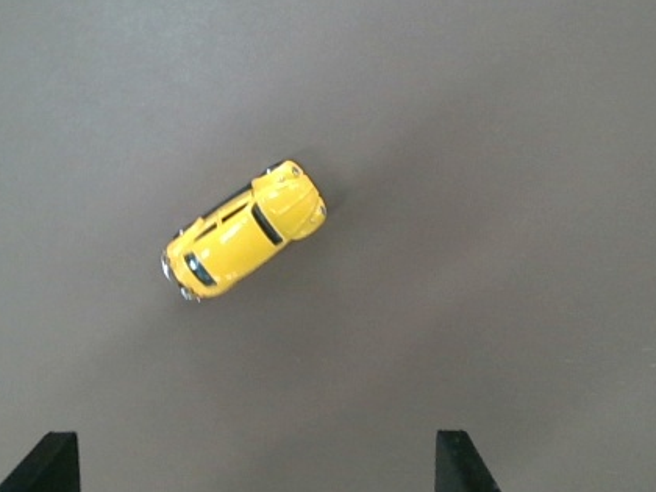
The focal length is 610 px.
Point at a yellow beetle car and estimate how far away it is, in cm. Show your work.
Location: (247, 230)
Edges: (174, 282), (315, 184)
Apparent span = sqrt((315 - 174)^2 + (282 - 184)^2) = 172 px
Physical span: about 11.1 cm
Distance from the camera = focal length * physical span / apparent span = 610 * 11.1 / 172 = 39.4 cm
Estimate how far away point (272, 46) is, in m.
0.380
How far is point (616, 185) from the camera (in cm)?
42.2
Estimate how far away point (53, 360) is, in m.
0.407
